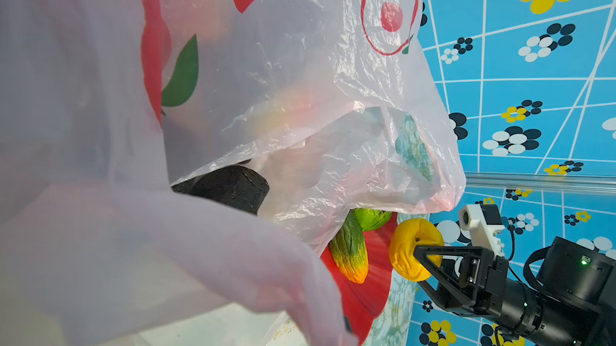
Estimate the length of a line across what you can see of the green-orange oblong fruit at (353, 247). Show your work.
Actual size ≈ 5.2 cm
Edge pixels: (330, 252), (366, 245)
Size in the image = √((366 − 330)² + (252 − 245)²) = 37 px
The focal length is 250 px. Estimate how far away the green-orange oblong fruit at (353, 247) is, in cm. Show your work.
Depth = focal length × actual size / size in the image = 250 × 5.2 / 37 = 35.1 cm
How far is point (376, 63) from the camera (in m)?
0.185
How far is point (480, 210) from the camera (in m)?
0.361
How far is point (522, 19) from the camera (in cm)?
47.0
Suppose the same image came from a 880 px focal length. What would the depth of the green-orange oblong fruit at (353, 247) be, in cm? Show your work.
Depth = focal length × actual size / size in the image = 880 × 5.2 / 37 = 123.7 cm
